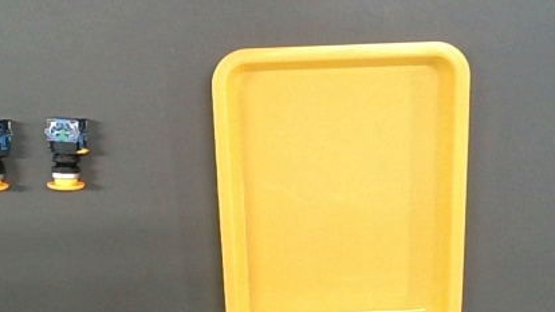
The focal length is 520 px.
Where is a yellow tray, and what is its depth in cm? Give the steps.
Location: (342, 141)
Edge pixels: (219, 199), (464, 191)
Size in the image = √((464 − 219)² + (199 − 191)²) = 245 px
True size ≈ 26.3 cm
Depth = focal length × true size ÷ size in the image = 520 × 26.3 ÷ 245 = 55.8 cm
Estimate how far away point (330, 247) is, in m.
0.597
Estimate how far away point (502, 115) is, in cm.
56.6
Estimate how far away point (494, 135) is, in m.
0.571
